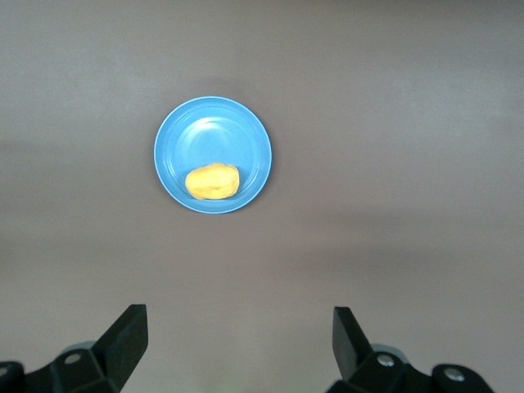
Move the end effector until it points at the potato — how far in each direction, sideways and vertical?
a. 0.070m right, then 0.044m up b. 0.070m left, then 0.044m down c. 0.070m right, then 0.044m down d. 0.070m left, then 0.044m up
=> d.
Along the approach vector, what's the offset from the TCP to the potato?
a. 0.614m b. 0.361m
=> b.
